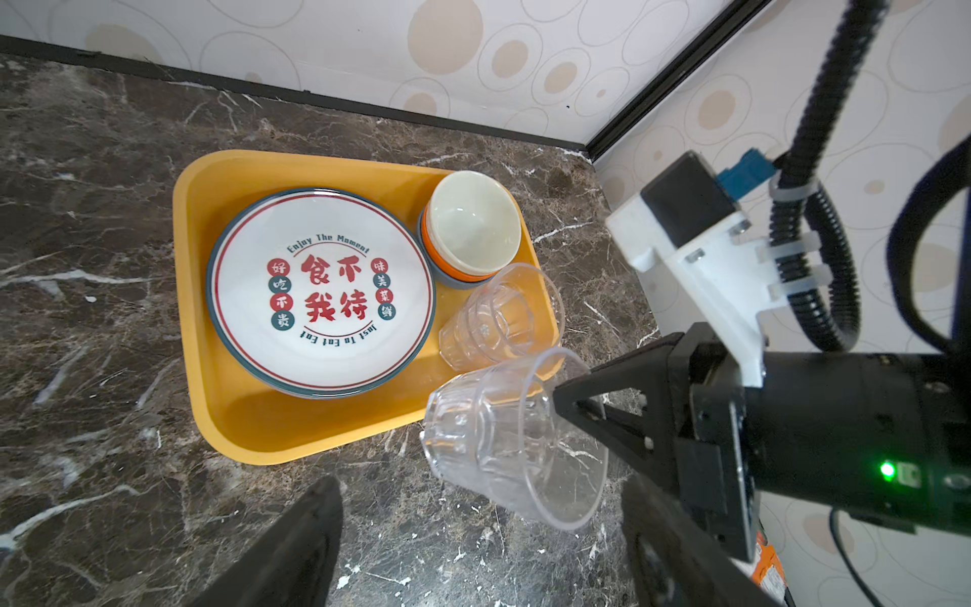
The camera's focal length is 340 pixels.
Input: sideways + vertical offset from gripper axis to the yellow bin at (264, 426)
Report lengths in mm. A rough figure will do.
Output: 185 mm left; 133 mm down
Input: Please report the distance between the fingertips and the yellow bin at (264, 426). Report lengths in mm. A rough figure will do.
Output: ~278 mm
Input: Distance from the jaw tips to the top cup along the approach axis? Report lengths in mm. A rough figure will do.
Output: ~367 mm
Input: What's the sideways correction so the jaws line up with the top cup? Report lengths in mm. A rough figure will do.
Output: 5 mm left
